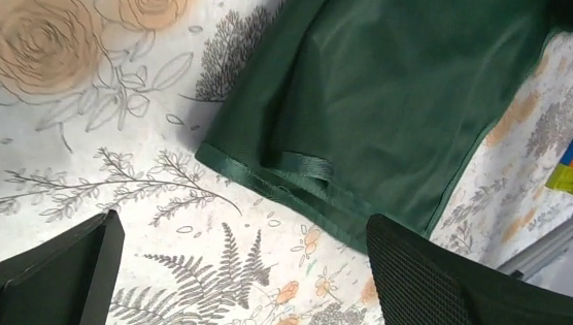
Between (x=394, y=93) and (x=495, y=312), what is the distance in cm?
20.0

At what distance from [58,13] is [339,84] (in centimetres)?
13.6

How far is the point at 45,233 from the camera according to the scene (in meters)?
0.165

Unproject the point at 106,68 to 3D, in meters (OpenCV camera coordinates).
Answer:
(-0.064, -0.033, 0.152)

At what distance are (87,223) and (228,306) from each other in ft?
0.502

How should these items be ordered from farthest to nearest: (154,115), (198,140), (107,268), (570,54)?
(570,54) > (198,140) > (154,115) > (107,268)

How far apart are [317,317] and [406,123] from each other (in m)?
0.162

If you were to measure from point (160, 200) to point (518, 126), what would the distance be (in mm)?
352

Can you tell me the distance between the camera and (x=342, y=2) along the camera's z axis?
0.198m

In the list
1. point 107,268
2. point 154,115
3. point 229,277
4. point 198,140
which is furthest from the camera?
point 229,277

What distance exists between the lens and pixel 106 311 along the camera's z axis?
5.10 inches

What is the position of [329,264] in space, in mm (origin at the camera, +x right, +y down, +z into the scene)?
(29, 72, 316)

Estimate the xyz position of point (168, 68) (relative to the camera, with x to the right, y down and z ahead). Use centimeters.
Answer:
(-4.6, -3.6, 16.8)

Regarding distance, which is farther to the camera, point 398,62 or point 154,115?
point 398,62

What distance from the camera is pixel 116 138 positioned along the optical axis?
0.547ft

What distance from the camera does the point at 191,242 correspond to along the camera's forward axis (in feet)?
0.716

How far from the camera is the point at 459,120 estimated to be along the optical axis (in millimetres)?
326

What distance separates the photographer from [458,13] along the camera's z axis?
271 mm

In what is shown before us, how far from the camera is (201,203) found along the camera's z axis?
0.692 feet

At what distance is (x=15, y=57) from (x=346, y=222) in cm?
21.6

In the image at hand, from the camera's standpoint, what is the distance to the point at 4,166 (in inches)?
5.66

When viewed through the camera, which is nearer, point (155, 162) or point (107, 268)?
point (107, 268)
